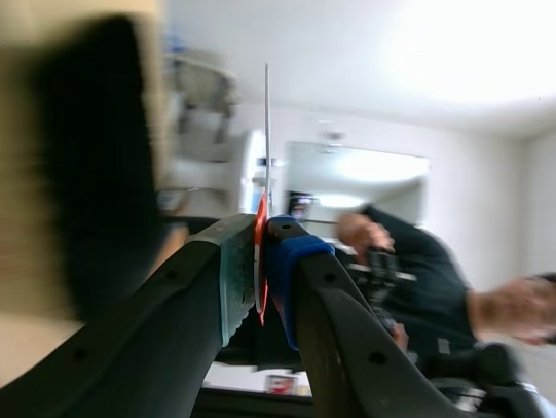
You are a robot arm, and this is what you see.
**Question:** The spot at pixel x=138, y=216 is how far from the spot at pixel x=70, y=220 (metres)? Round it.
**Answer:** 0.04 metres.

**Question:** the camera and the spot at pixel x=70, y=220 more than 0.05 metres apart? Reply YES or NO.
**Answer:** YES.

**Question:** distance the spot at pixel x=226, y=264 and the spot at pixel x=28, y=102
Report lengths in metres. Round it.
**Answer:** 0.06 metres.

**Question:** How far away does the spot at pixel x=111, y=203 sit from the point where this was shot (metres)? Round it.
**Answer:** 0.13 metres.

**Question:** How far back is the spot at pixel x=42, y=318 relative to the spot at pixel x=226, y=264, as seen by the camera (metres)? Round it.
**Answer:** 0.04 metres.

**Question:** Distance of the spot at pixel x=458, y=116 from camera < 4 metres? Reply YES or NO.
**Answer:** YES.

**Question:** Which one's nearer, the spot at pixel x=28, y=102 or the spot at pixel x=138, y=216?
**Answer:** The spot at pixel x=28, y=102.

